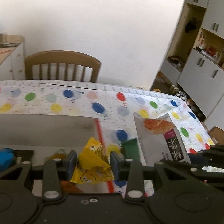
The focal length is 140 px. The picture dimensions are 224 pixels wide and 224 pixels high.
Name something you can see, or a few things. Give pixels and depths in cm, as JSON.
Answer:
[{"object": "yellow snack packet", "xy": [92, 164], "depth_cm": 12.7}, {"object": "blue packet", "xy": [2, 158], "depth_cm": 20.1}, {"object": "open red-and-white box", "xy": [36, 128], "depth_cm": 27.3}, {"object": "wooden chair", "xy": [62, 57], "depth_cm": 72.9}]

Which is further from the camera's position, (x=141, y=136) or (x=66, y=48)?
(x=66, y=48)

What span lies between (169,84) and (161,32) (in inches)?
69.71

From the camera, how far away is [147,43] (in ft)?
3.716

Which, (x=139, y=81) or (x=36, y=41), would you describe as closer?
(x=36, y=41)

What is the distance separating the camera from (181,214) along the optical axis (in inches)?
1.60

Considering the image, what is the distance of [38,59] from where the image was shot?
67.0cm

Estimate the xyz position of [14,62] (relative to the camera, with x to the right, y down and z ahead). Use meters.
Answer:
(-0.614, -0.334, 0.724)

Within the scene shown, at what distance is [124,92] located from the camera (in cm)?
60.2

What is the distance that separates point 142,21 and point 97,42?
1.358 feet

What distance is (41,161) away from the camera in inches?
11.17

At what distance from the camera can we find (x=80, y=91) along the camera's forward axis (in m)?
0.522

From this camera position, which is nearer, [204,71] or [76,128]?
[76,128]

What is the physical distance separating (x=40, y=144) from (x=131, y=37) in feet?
3.585

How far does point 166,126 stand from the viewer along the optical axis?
152 mm

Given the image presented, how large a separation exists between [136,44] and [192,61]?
1.590 metres

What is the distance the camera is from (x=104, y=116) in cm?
46.0

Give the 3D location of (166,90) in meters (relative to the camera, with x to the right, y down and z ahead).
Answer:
(1.020, -0.404, 2.499)
